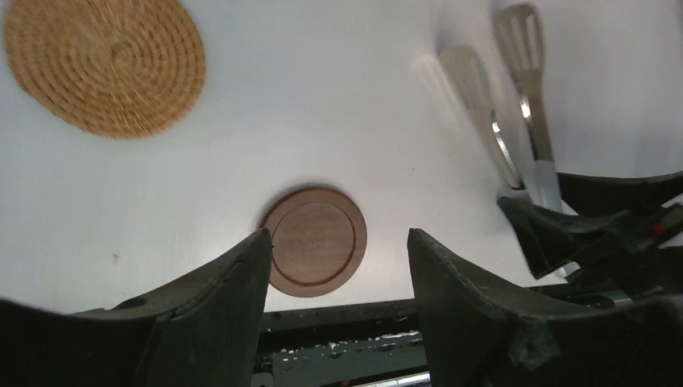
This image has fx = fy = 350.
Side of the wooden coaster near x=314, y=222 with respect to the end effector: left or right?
Left

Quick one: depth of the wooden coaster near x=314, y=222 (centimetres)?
Roughly 27.1 cm

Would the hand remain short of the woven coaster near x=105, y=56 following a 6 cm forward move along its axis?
Yes

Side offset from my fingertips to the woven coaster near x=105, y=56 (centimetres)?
13.7 cm left

